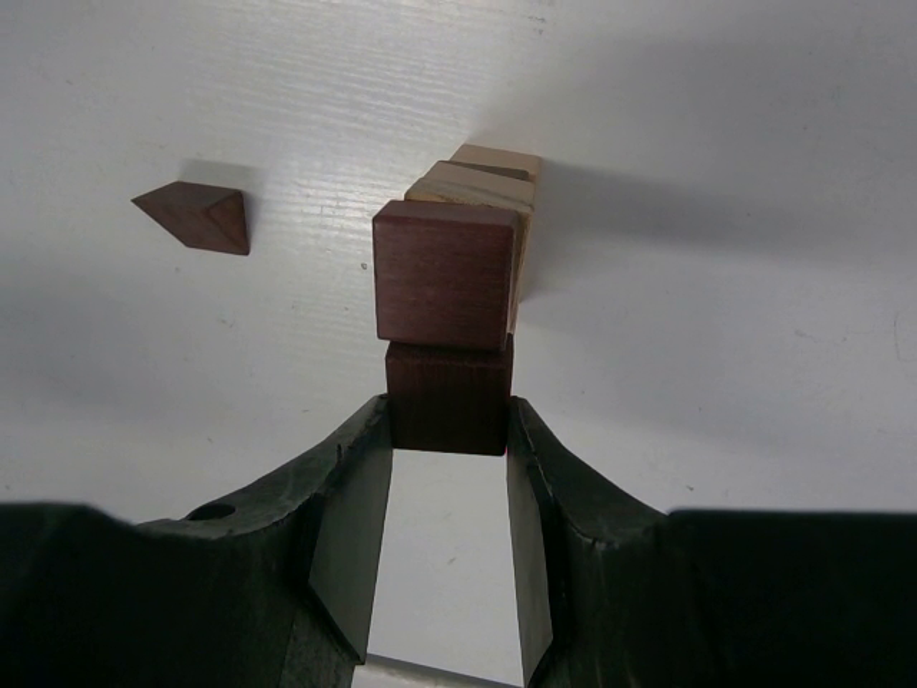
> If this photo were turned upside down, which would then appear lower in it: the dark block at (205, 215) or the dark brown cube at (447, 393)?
The dark block
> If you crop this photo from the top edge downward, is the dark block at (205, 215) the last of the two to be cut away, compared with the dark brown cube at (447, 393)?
No
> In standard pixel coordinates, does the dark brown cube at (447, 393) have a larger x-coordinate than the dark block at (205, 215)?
Yes
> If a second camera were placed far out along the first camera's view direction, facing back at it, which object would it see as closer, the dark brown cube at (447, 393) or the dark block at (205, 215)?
The dark block
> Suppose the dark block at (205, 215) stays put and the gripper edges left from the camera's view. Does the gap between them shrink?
Yes
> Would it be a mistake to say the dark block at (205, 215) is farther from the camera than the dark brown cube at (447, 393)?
No
